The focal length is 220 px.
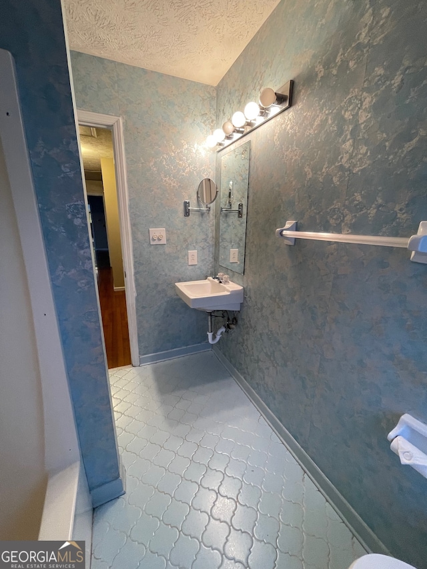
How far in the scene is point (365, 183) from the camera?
825 millimetres

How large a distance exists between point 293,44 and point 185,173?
3.36 feet

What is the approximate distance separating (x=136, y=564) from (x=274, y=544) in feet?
1.87

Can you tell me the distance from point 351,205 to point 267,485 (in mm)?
1422

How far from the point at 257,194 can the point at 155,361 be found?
1.74 metres

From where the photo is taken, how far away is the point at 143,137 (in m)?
1.69

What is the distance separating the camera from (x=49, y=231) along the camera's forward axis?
0.74 metres

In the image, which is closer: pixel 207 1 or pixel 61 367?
pixel 61 367

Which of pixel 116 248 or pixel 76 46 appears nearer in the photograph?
pixel 76 46

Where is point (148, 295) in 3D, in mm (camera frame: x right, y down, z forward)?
(-585, 102, 2008)

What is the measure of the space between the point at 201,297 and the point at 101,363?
831 millimetres

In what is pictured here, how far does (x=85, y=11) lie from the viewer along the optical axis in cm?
120

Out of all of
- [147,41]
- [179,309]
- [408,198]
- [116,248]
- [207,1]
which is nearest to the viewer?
[408,198]

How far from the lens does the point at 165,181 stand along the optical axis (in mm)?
1819

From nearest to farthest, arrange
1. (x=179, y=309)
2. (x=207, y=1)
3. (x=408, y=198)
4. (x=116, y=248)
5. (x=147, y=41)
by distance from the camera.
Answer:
(x=408, y=198) → (x=207, y=1) → (x=147, y=41) → (x=179, y=309) → (x=116, y=248)

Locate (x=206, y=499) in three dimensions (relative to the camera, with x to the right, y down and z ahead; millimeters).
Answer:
(-35, 1062, 1104)

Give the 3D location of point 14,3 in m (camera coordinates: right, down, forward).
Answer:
(-0.53, -0.75, 0.60)

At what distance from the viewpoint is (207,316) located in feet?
7.57

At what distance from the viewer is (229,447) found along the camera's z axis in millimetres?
1361

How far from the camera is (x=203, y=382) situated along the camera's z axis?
6.29 feet

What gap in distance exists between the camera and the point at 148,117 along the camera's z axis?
1.68 meters

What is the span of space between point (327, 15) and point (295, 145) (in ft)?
1.48

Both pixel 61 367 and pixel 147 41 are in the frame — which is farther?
pixel 147 41
